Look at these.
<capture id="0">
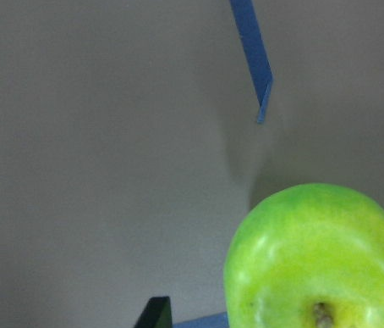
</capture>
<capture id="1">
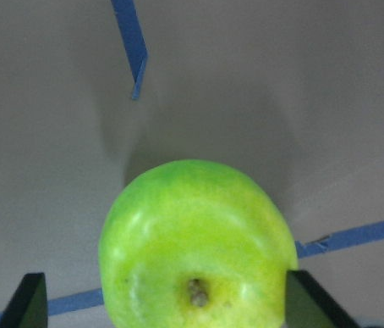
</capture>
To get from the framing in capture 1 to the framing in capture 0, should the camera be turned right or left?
Left
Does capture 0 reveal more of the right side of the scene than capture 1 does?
No
